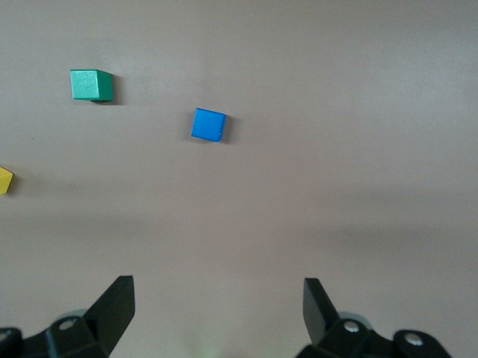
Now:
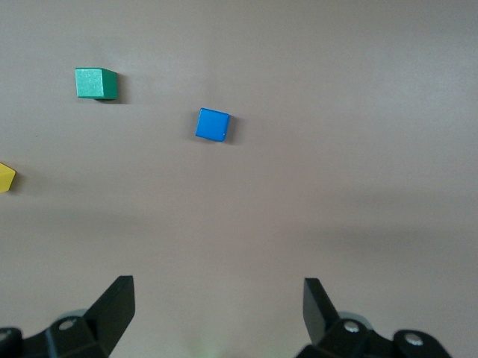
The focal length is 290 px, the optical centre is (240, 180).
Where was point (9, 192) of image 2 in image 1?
[7, 194]
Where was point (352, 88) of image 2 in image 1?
[348, 86]
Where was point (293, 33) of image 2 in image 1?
[288, 32]
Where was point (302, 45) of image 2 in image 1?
[296, 43]
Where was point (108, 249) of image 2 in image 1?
[106, 250]
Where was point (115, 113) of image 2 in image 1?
[111, 114]
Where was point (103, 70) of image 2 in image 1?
[98, 71]
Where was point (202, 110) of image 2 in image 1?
[197, 110]
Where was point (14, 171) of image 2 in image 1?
[11, 174]
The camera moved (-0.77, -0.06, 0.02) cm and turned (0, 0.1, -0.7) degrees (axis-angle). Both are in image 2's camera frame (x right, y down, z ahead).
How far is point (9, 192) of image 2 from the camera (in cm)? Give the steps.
In image 1: (7, 194)
Lens distortion: small
Without the rotation = (7, 194) rotated by (0, -0.1, 0.7) degrees = (6, 191)
Parallax in x = 6 − 9 = -3 px, too small to triangulate
Estimated depth ≈ 60.2 cm
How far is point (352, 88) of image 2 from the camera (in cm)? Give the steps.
In image 1: (348, 86)
Lens distortion: small
Without the rotation = (348, 86) rotated by (0, -0.1, 0.7) degrees = (349, 87)
Parallax in x = 349 − 352 = -3 px, too small to triangulate
Estimated depth ≈ 52.1 cm
